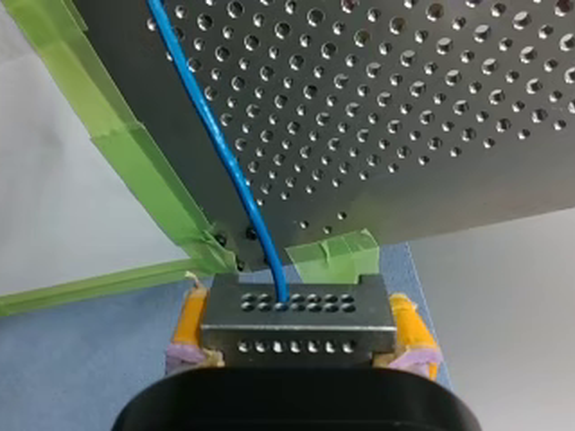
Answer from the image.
Check if the point at (356, 207) is closer to camera than the point at (291, 42). True or false?
False

depth from camera for the point at (538, 401)
Use millimeters. Number only.
669

What is the distance between the camera and the point at (126, 205) (millimeters)? Number only.
425

What is the depth value of the point at (563, 54) (millimeters)? Number only.
293

Length of the straight line joining the point at (563, 54) and the point at (101, 160) (millimeters)? Number only.
304

Can you tell how far the point at (191, 178) is from the camera (millimeters)? Number only.
394

